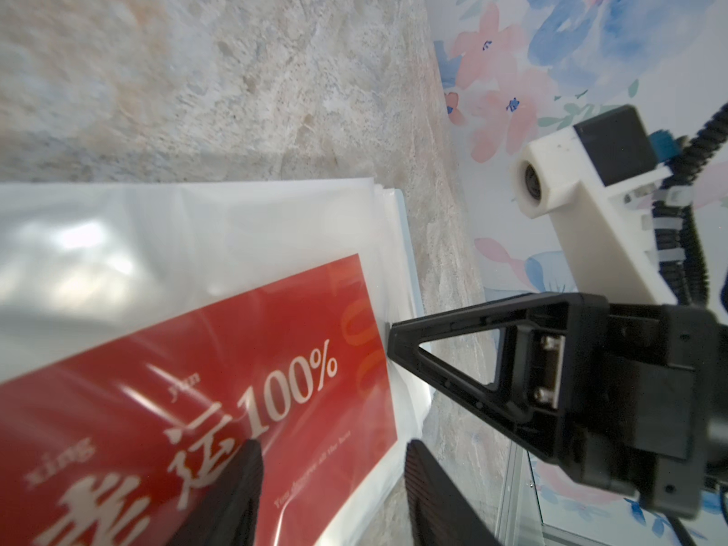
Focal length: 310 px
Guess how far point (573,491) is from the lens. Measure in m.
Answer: ~0.531 m.
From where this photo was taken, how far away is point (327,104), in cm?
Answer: ~16.5 cm.
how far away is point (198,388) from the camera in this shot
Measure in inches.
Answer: ~3.1 in.
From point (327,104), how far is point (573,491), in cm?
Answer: ~66.4 cm.
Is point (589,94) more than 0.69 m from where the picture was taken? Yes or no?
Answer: No.
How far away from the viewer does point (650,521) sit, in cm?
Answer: ~48.8 cm.
